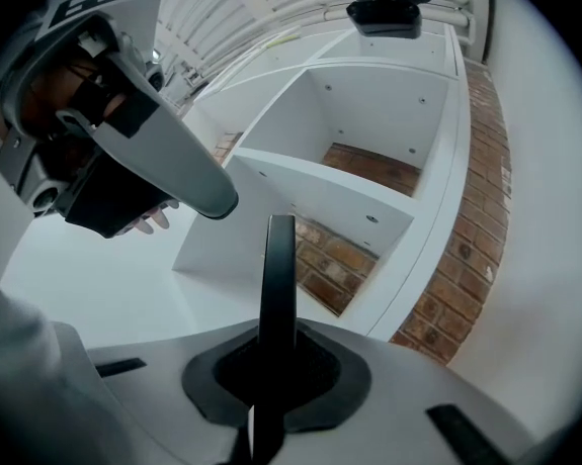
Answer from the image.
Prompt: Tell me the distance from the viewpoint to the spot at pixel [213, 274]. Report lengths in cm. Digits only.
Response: 34.0

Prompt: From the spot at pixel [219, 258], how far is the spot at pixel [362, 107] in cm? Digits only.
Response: 48.1

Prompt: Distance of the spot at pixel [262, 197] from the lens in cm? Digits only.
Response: 34.4

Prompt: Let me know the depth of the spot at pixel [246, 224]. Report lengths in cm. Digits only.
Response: 35.2

